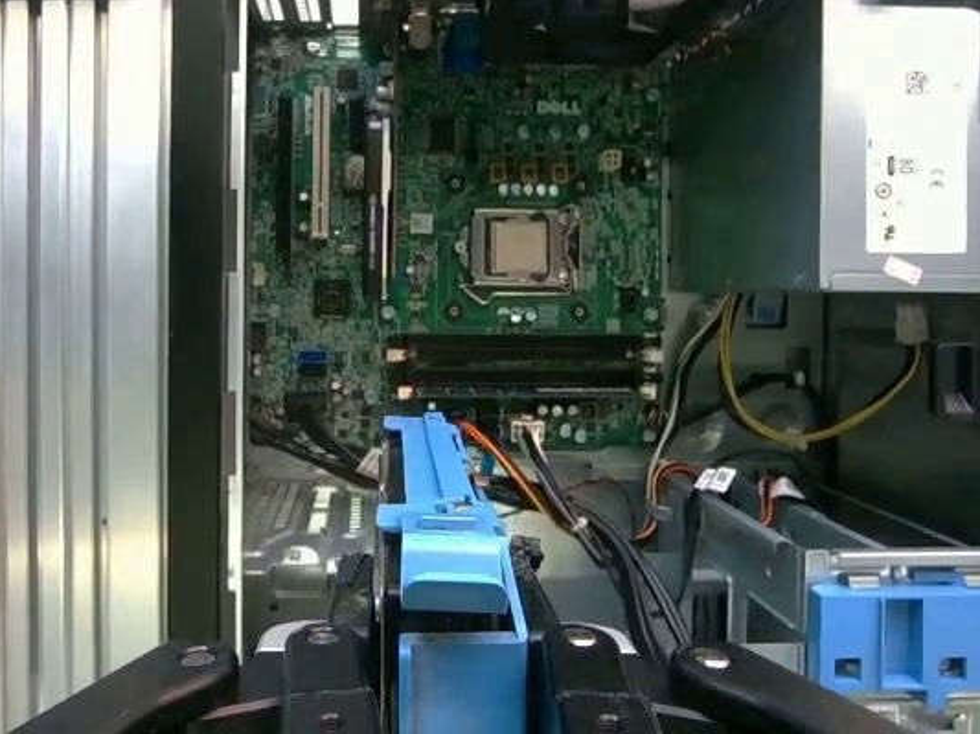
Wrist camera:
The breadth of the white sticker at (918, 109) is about 4 centimetres.
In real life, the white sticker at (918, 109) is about 9 centimetres long.
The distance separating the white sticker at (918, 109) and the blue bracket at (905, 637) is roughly 21 centimetres.
